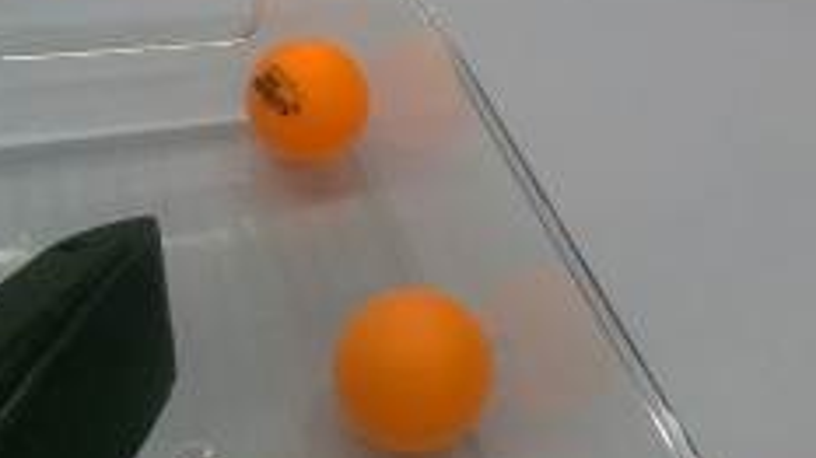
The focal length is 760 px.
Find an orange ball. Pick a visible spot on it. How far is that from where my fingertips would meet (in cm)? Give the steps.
Where the fingertips would meet: at (503, 249), depth ≈ 11.4 cm
Orange ball: at (415, 365), depth ≈ 18.1 cm
Ahead = object depth − fingertip depth = 18.1 − 11.4 = 6.7 cm
Right of the fingertips ≈ -1.5 cm
Down from the fingertips ≈ 3.2 cm
Distance = √(ahead² + right² + down²) = √(6.7² + (-1.5)² + 3.2²) = 7.6 cm
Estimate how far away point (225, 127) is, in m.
0.273
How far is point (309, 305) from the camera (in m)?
0.231
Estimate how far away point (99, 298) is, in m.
0.074
